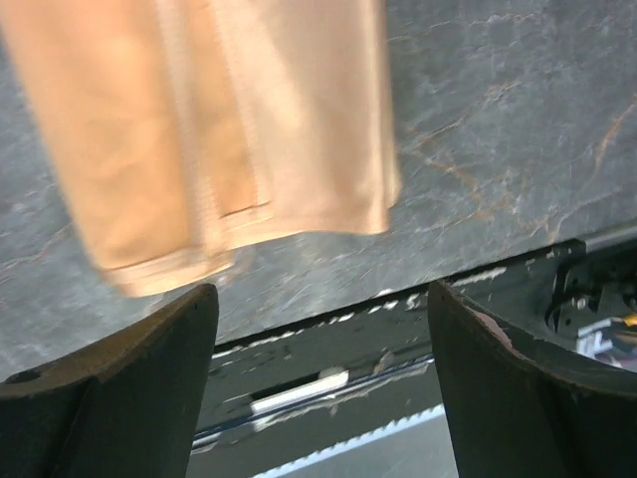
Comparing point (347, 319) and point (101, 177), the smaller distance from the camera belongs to point (101, 177).
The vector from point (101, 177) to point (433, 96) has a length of 18.1 cm.
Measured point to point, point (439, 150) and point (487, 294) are 12.6 cm apart.
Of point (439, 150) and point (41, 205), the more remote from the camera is point (439, 150).
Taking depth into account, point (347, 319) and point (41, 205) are 18.8 cm apart.
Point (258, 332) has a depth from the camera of 27.3 cm.
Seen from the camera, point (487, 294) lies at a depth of 32.4 cm.
